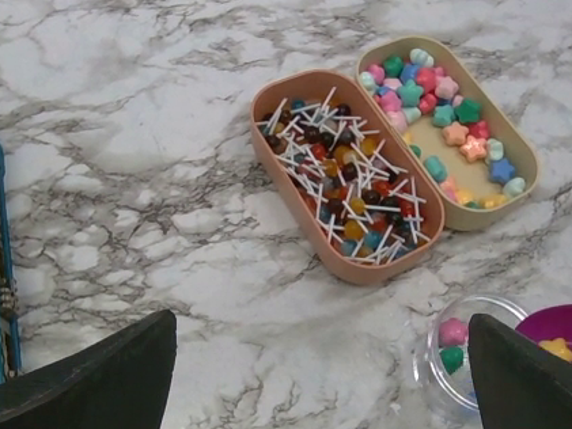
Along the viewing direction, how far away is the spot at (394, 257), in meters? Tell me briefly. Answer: Along the camera's viewing axis, the spot at (394, 257) is 0.416 m out.
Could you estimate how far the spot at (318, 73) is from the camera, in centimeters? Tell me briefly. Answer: The z-distance from the camera to the spot at (318, 73) is 47.5 cm.
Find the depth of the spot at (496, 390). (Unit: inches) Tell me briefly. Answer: The spot at (496, 390) lies at roughly 4.6 in from the camera.
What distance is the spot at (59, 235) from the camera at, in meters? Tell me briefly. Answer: From where the picture was taken, the spot at (59, 235) is about 0.435 m away.
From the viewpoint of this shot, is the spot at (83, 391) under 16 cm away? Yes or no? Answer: Yes
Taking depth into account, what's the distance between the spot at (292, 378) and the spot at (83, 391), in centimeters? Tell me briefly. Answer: The 3D distance between the spot at (292, 378) and the spot at (83, 391) comes to 30.3 cm.
